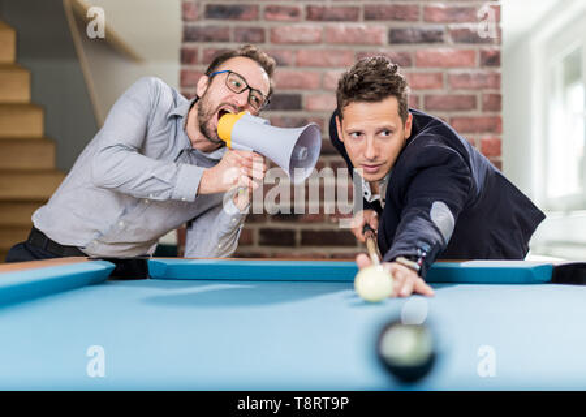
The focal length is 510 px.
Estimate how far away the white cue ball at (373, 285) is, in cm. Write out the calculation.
Endpoints: (353, 283), (393, 283)
Physical size ≈ 7.3 cm
Apparent size = 393 - 353 = 40 px
Depth = focal length * physical size / apparent size = 510 * 7.3 / 40 = 93.1 cm
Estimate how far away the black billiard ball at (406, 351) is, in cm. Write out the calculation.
Endpoints: (406, 323), (406, 383)
Physical size ≈ 7.8 cm
Apparent size = 383 - 323 = 60 px
Depth = focal length * physical size / apparent size = 510 * 7.8 / 60 = 66.3 cm
